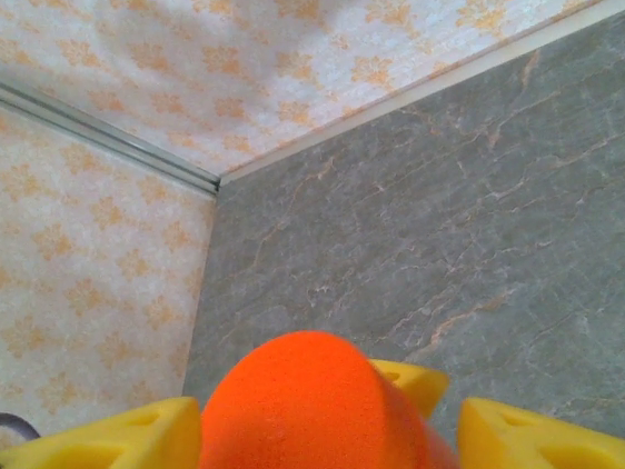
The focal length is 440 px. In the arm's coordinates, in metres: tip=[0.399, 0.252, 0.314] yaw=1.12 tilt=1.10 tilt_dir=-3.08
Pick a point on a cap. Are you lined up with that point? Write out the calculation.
Cap: pixel (304, 427)
Spot straight below the gripper: (331, 418)
Gap right in the picture ~ -0.001 m
Gap up in the picture ~ -0.003 m
Picture right, in the arm's axes = (cos(yaw), sin(yaw)) = (cos(1.12), sin(1.12)) = (0.436, 0.900)
Picture up, in the arm's axes = (-sin(yaw), cos(yaw)) = (-0.900, 0.436)
Move = gap right * picture right + gap up * picture up = -0.001 * (0.436, 0.900) + (-0.003) * (-0.900, 0.436) = (0.002, -0.002) m
Target = tip + move = (0.399, 0.252) + (0.002, -0.002) = (0.401, 0.250) m
Distance to move = sqrt(0.002**2 + (-0.002)**2) = 0.003 m
Lined up (within 0.02 m)? 0.003 < 0.02, so yes
